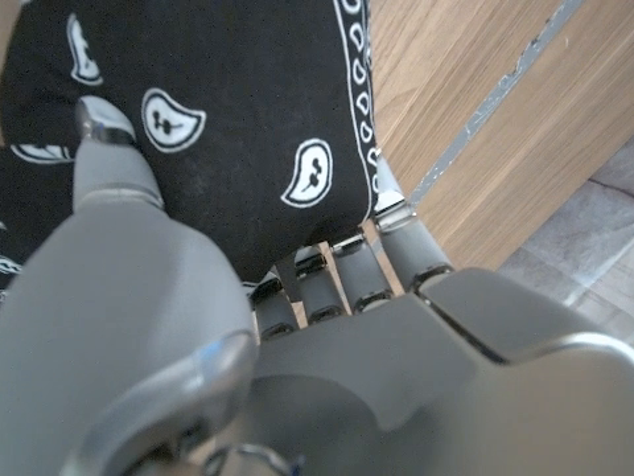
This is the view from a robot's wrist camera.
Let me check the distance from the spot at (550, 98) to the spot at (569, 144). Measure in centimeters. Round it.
9 centimeters
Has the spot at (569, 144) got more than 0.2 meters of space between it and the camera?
yes
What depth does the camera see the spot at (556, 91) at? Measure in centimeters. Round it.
30 centimeters
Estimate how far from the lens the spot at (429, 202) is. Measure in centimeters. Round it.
30 centimeters
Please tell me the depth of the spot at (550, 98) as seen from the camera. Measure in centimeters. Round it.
30 centimeters
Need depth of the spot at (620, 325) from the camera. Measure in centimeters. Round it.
38 centimeters
